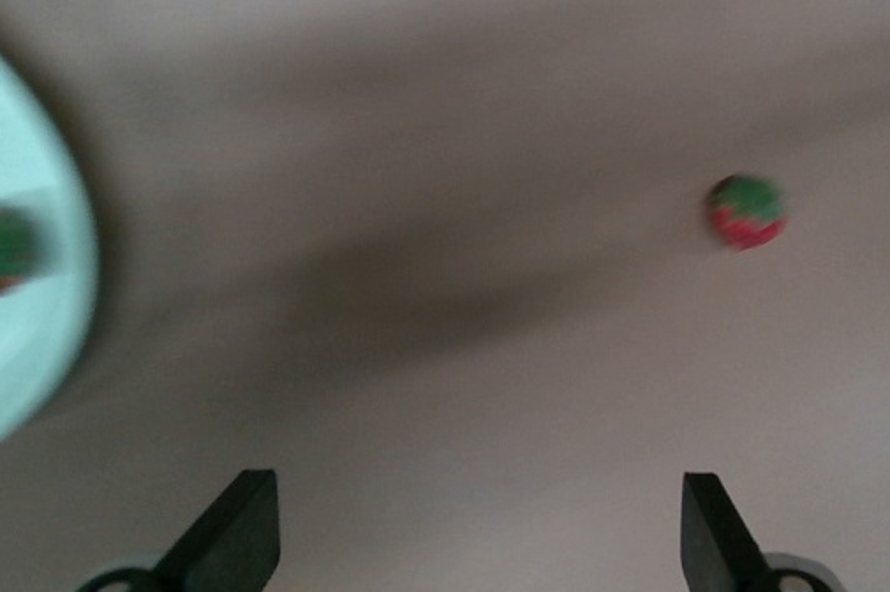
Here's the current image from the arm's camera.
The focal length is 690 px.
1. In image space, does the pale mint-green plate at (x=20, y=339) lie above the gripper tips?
Yes.
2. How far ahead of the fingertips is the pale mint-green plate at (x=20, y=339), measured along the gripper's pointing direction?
7.9 cm.
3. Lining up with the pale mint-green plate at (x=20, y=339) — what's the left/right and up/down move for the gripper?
17.1 cm left; 1.5 cm up.
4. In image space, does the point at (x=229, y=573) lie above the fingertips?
No.
